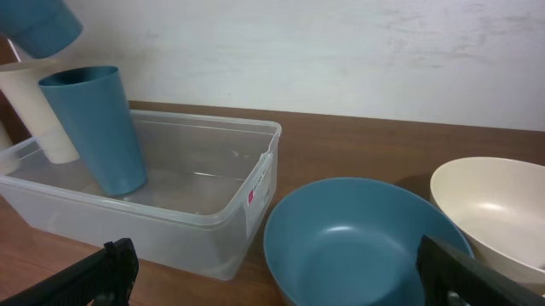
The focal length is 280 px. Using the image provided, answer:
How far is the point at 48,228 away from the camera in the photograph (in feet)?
1.090

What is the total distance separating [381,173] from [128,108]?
1.239ft

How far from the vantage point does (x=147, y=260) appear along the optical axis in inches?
11.79

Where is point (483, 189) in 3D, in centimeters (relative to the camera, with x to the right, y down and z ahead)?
(26.1, 4.6, 33.5)

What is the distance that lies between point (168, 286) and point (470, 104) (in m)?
0.593

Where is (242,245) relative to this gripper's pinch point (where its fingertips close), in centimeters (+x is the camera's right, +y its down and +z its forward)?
(-2.8, 6.0, 18.4)

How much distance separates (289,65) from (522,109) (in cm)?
44.4

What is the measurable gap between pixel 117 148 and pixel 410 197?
0.360 m

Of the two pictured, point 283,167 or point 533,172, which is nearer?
point 533,172

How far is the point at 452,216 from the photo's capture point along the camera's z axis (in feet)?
1.059

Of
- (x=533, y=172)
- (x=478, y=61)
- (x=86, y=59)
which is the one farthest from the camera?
(x=86, y=59)

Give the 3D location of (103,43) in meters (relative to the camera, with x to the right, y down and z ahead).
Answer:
(-0.433, -0.282, 0.711)

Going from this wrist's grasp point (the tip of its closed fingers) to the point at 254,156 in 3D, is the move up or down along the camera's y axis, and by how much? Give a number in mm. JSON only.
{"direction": "up", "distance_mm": 28}

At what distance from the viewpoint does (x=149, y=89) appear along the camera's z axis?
29.19 inches

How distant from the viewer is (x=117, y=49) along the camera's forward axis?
0.707 m

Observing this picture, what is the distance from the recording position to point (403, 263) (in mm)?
274

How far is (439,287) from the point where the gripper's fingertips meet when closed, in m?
0.053

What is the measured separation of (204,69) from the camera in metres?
0.660

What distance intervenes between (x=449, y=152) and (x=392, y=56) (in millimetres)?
205

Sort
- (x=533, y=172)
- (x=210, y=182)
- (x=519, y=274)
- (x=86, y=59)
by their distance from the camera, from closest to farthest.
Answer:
1. (x=519, y=274)
2. (x=533, y=172)
3. (x=210, y=182)
4. (x=86, y=59)

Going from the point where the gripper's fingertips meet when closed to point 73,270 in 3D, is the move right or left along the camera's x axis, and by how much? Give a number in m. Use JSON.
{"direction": "left", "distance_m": 0.050}

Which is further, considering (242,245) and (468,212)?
(468,212)

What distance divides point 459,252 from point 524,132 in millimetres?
608

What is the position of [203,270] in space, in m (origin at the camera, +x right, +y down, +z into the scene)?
(-0.066, 0.118, 0.273)

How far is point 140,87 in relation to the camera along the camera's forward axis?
29.46 inches

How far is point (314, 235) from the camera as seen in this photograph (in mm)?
304

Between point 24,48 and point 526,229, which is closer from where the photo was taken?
point 24,48
